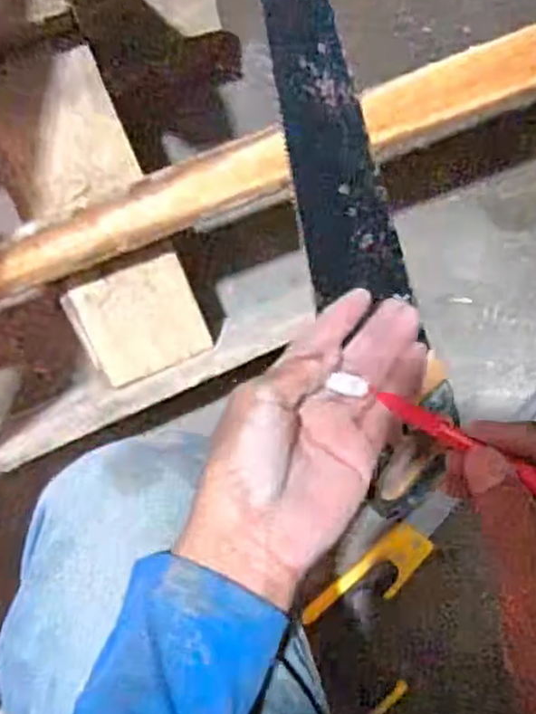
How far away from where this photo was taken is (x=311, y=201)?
519 millimetres

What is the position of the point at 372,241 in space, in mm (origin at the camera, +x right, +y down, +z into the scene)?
(80, -86, 552)

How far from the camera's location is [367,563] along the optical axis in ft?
2.162

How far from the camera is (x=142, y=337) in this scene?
1.889 feet

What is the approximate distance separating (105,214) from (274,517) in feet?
0.898

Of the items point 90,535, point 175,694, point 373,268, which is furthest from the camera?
point 373,268

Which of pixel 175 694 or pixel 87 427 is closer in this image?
pixel 175 694

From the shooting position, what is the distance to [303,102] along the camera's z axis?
49.3cm

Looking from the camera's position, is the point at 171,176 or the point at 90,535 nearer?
the point at 90,535

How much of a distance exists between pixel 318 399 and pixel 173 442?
93 millimetres

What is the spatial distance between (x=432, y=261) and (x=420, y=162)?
0.093m

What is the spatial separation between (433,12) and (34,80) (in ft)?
1.339

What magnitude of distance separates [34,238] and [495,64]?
34.2 centimetres

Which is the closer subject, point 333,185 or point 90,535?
point 90,535

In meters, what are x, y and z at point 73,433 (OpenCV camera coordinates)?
(-0.144, 0.058, 0.559)

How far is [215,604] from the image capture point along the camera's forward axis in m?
0.317

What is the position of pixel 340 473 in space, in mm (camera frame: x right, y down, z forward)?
(37, 60, 365)

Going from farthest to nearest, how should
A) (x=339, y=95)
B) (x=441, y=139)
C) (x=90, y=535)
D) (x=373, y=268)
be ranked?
(x=441, y=139) → (x=373, y=268) → (x=339, y=95) → (x=90, y=535)

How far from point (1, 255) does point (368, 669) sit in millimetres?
476

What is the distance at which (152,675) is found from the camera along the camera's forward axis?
0.302 metres

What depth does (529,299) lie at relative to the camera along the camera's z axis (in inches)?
28.12

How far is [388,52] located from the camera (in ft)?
2.411

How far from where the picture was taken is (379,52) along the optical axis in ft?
2.412
